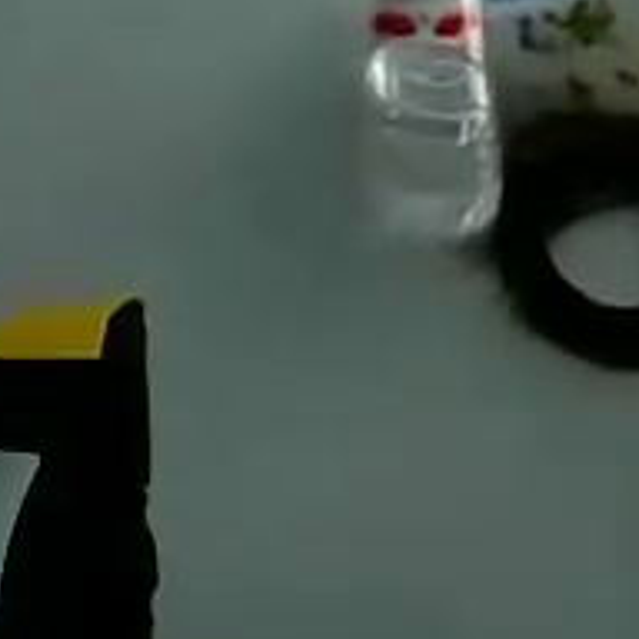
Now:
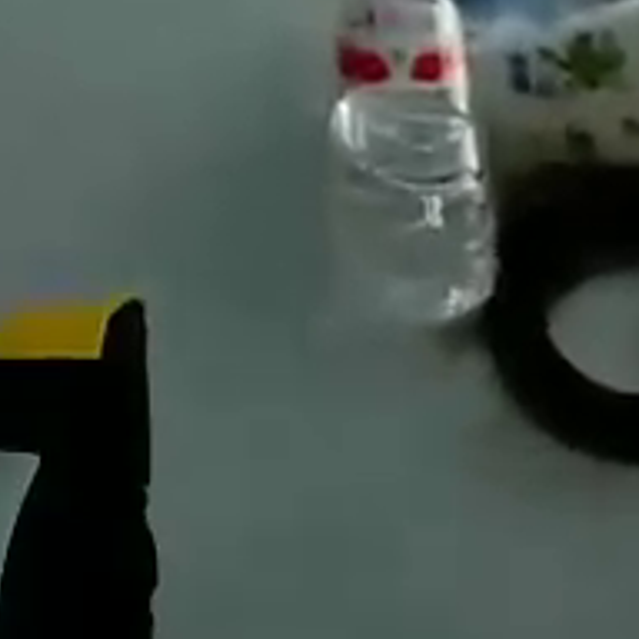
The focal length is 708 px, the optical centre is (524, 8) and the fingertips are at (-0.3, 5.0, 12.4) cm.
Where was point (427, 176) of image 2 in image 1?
[446, 107]
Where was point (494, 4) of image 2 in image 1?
out of view
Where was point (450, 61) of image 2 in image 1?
[469, 22]
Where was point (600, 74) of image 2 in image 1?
[594, 32]
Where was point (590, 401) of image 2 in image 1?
[587, 314]
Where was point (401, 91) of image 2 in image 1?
[425, 43]
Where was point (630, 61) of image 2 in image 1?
[619, 20]
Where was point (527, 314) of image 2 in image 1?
[531, 244]
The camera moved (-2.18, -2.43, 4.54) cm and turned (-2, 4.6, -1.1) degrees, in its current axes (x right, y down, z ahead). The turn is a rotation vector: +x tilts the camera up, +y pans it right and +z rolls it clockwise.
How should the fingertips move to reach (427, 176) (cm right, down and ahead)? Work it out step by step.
Match in image 1: (446, 107)
Lens distortion: small
With the camera's turn undone = (446, 107) rotated by (2, -4.6, 1.1) degrees = (387, 81)
Parallax in y = 81 - 176 = -95 px
Pixels from centre = 81 - 8 = 73 px
Depth = (focal length * move down - pixels from centre * move ahead) / parallax = (708 * (-2.43) - 73 * 4.54) / (-95) = (-1720.44 - 331.42) / (-95) = -2051.86 / (-95) = 21.6 cm
Right of the camera: about -3.0 cm
Down from the camera: about 5.3 cm
From the fingertips = (right, down, depth) - fingertips = (-3.0, 5.3, 21.6) - (-0.3, 5.0, 12.4) = (-2.7, 0.3, 9.2) cm
Between the fingers? no
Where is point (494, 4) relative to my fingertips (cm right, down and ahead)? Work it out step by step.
Match in image 1: out of view, so can't triangulate
Depth by eye: about 36.7 cm
Right of the camera = (x - centre x) * depth / focal length = (494 - 524) * 36.7 / 708 = -1.6 cm
Down from the camera = (y - centre y) * depth / focal length = (4 - 8) * 36.7 / 708 = -0.2 cm
From the fingertips = (right, down, depth) - fingertips = (-1.6, -0.2, 36.7) - (-0.3, 5.0, 12.4) = (-1.3, -5.2, 24.3) cm
Between the fingers? no
